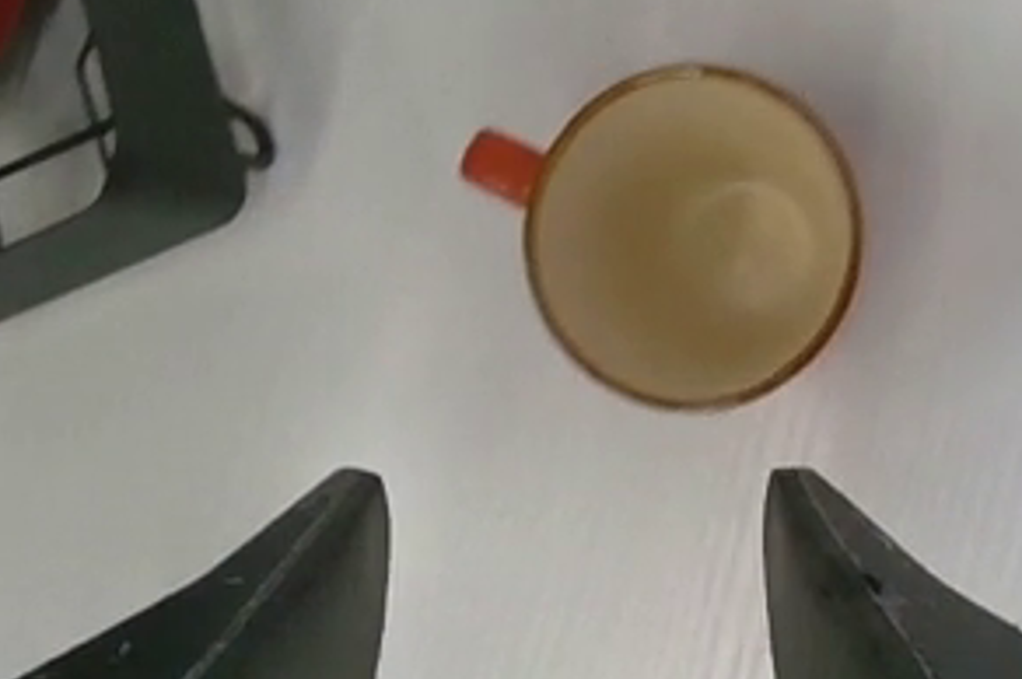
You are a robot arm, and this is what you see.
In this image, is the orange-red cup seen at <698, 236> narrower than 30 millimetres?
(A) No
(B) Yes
(A) No
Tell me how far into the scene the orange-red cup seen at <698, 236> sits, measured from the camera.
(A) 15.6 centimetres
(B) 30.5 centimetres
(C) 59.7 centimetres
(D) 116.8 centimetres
(B) 30.5 centimetres
